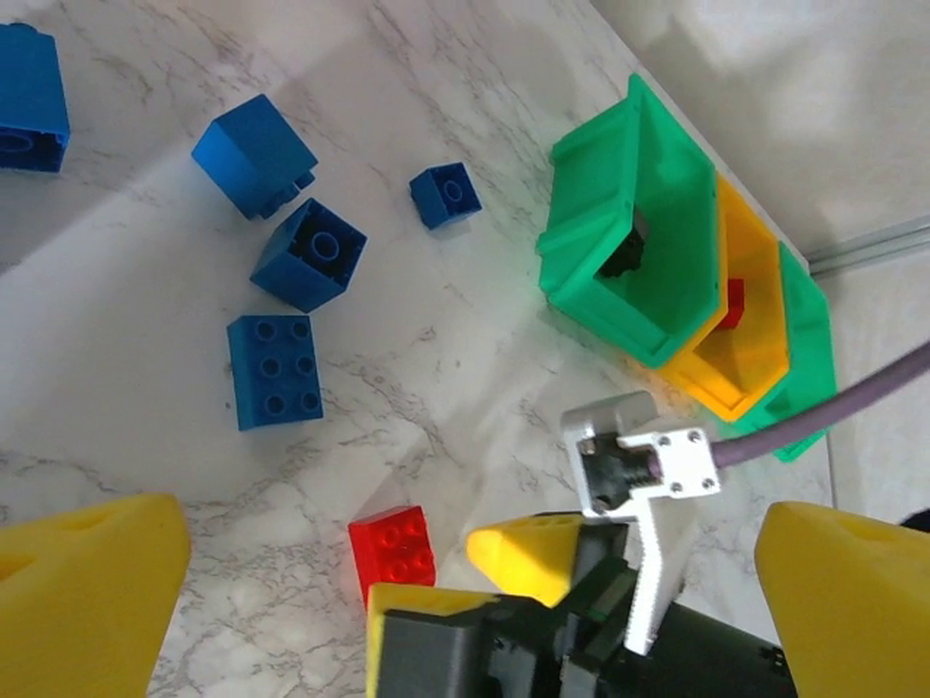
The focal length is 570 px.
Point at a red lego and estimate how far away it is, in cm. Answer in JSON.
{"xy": [393, 551], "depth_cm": 26.0}
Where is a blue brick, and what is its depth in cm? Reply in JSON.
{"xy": [250, 151], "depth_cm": 24.6}
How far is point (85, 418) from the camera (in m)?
0.21
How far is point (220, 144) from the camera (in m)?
0.25
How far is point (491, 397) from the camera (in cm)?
35.3
